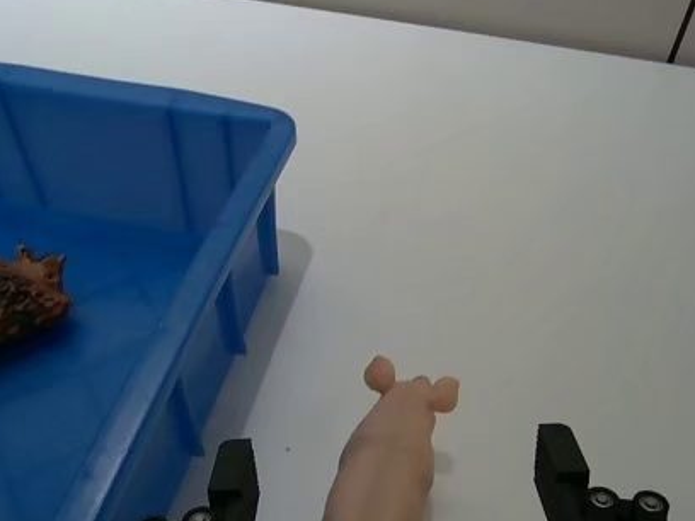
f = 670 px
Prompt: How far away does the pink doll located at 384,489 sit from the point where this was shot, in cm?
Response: The depth is 18.5 centimeters.

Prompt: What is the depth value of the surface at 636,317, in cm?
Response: The camera is 29.8 centimeters from the surface at 636,317.

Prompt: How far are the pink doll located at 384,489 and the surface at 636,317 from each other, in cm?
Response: approx 17.0 centimeters

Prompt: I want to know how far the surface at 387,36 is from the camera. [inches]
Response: I'd say 18.7 inches.

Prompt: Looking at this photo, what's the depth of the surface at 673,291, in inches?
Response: The camera is 12.2 inches from the surface at 673,291.

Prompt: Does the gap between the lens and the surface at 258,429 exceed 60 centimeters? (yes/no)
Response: No.

